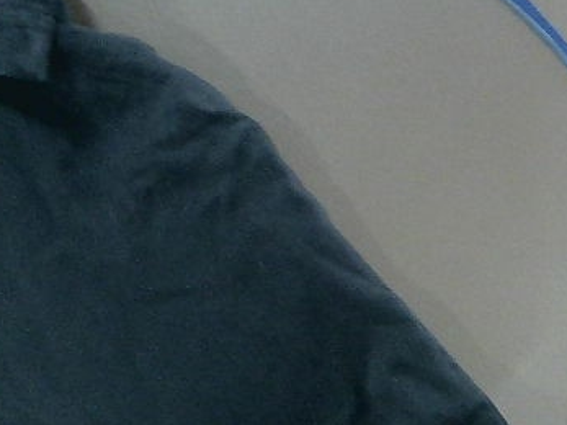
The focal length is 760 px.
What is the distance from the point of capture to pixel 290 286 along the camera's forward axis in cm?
30.1

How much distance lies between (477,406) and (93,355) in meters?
0.156

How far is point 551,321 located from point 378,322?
0.070 meters

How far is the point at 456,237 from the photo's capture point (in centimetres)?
29.7

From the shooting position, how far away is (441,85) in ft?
0.961

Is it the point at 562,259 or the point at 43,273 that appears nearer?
the point at 562,259

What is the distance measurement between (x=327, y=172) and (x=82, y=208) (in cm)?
10.0

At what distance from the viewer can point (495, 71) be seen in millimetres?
289

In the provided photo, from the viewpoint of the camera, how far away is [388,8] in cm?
29.4

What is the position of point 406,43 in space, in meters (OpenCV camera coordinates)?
(0.048, -0.066, 0.294)

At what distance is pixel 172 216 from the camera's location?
307 mm

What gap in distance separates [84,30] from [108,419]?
0.514 ft

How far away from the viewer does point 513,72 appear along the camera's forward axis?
0.288 meters

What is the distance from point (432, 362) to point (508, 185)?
0.075m

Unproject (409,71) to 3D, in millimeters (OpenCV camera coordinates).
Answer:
(49, -56, 295)

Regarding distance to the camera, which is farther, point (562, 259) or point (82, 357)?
point (82, 357)

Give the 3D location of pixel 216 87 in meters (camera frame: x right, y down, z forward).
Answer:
(-0.027, -0.050, 0.308)

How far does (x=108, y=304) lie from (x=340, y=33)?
0.144 m

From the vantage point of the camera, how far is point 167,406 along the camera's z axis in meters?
0.312

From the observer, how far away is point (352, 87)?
29.9cm
